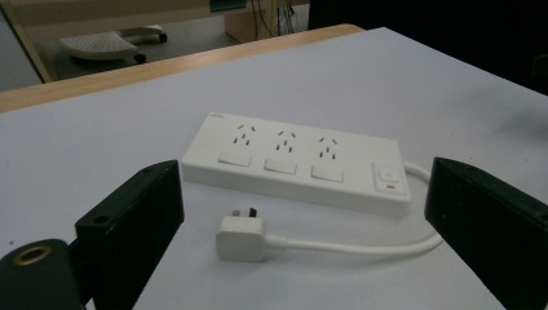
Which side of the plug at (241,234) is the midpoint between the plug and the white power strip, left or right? Right.
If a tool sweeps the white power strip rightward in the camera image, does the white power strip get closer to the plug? No.
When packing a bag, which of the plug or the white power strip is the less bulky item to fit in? The plug.
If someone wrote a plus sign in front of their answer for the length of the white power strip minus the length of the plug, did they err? No.
